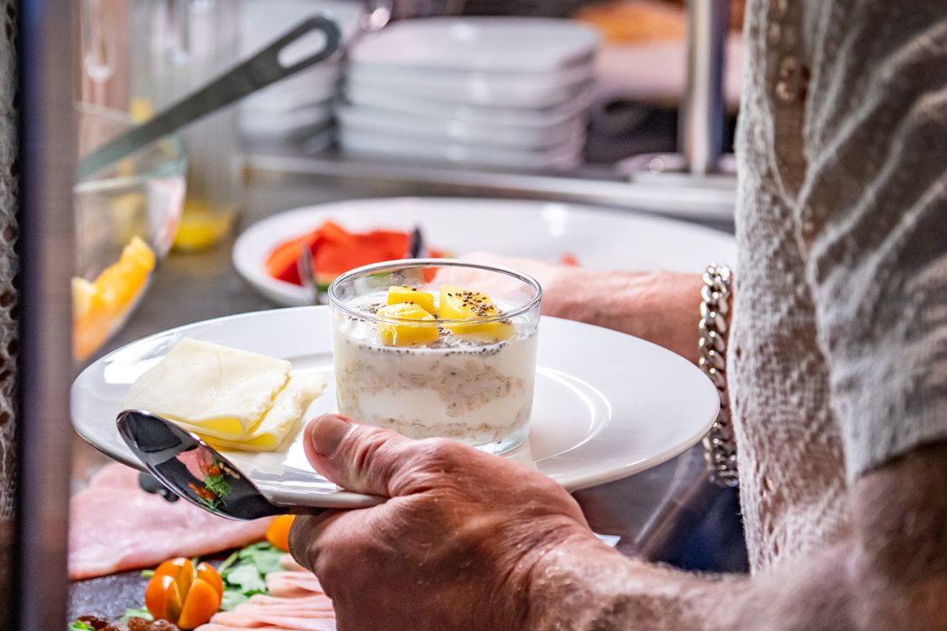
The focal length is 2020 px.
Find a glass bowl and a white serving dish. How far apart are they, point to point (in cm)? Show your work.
Glass bowl: at (121, 226), depth ≈ 101.9 cm
White serving dish: at (564, 398), depth ≈ 76.4 cm
Difference across the image ≈ 22.1 cm
Depth difference = 101.9 - 76.4 = 25.5 cm
Total distance = sqrt(difference across the image^2 + depth difference^2) = sqrt(22.1^2 + 25.5^2) = 33.7 cm
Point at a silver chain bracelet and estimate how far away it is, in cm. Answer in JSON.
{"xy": [717, 371], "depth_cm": 84.9}
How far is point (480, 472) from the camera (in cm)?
67.1
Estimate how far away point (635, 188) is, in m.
1.329
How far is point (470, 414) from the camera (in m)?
0.712
